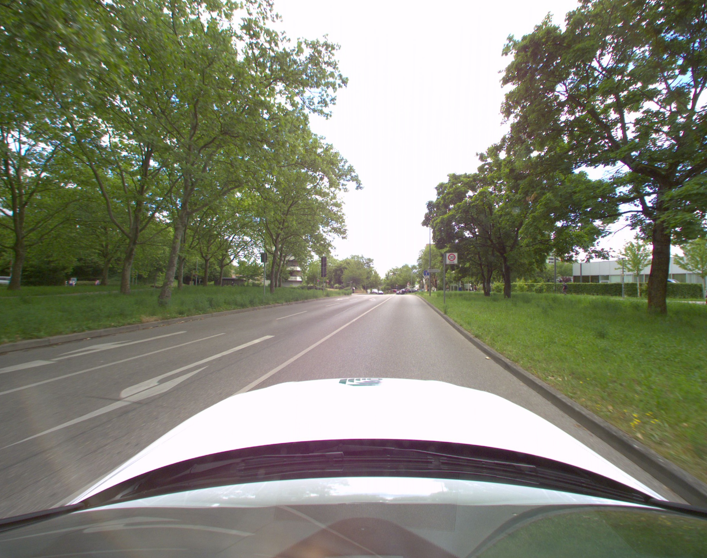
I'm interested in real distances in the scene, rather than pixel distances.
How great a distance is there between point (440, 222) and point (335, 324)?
11282 millimetres

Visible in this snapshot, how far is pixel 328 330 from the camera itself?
27.2 feet

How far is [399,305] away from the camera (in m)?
16.3

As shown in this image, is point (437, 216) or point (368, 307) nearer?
point (368, 307)

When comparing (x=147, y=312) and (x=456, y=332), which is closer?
(x=456, y=332)

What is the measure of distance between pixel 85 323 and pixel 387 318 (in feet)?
30.9

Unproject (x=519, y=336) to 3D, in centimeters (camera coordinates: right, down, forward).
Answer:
(384, 131, 613)

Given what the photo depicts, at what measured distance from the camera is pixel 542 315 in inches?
356

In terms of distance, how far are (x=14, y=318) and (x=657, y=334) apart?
14979 mm

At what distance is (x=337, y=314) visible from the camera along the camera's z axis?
12.3 meters

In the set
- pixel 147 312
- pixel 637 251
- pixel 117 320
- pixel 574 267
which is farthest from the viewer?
pixel 574 267

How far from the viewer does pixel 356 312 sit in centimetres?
1303

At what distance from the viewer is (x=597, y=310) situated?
10045mm

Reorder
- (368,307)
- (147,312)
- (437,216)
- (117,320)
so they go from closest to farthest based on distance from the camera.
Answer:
(117,320) → (147,312) → (368,307) → (437,216)

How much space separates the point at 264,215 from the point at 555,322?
36.6 ft

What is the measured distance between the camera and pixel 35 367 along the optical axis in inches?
185

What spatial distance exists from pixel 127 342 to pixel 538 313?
1241cm

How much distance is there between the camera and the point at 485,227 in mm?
23301

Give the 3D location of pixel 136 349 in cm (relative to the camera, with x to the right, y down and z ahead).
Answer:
(-479, 154, 596)

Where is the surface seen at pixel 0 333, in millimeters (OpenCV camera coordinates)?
(-7696, 1176, 5947)

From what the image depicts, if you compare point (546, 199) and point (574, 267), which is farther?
point (574, 267)

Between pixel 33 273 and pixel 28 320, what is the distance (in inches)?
1386

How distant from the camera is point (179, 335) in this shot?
7.55 m
